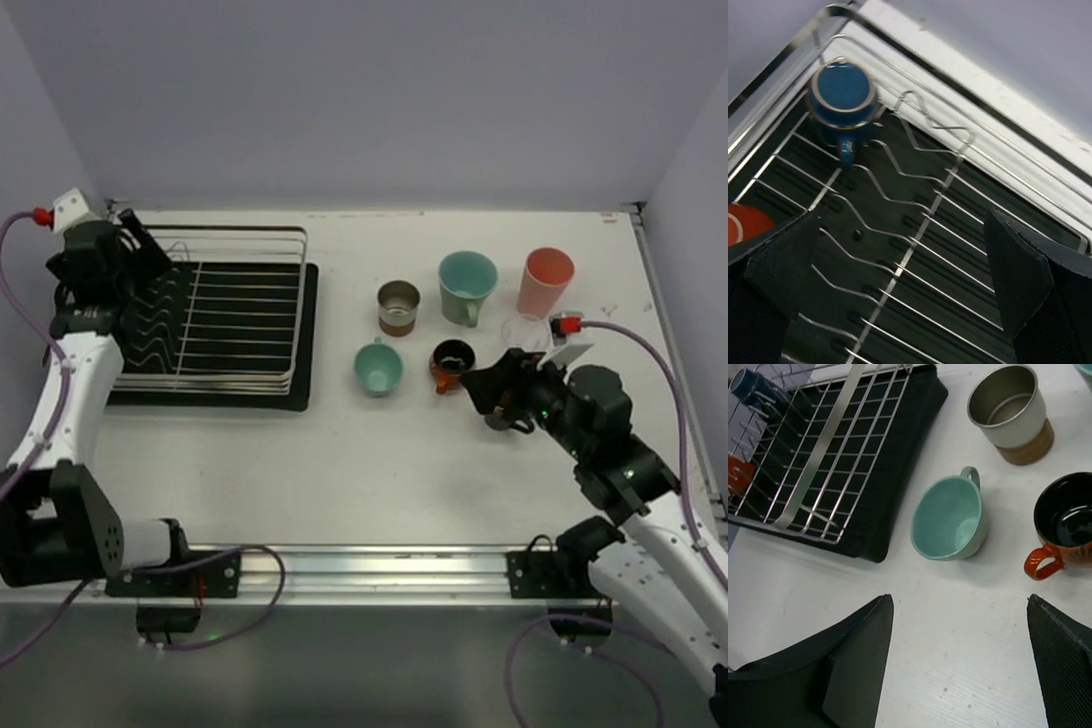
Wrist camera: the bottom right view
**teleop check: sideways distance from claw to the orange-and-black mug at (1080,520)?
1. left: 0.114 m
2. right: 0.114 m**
2

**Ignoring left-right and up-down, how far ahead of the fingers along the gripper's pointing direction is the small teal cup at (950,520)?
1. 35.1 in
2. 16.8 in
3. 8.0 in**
3

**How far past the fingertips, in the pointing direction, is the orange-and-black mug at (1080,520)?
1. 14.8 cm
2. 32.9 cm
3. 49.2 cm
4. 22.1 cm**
1

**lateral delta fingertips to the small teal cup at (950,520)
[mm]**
left: 12 mm

